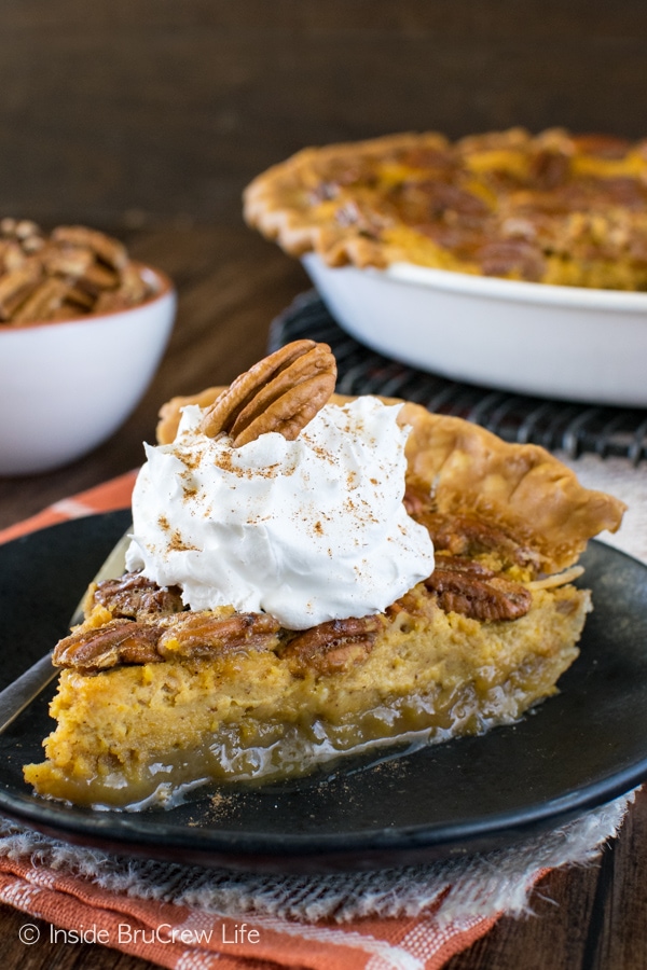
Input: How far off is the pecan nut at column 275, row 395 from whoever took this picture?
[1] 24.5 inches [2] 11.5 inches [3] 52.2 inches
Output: [2]
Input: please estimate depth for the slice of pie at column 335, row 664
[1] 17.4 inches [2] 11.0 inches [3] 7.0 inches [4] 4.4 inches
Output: [2]
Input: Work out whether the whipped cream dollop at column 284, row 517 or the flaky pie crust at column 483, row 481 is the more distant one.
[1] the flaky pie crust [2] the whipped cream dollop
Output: [1]
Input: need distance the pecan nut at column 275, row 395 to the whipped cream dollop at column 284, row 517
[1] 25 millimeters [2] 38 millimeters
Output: [1]
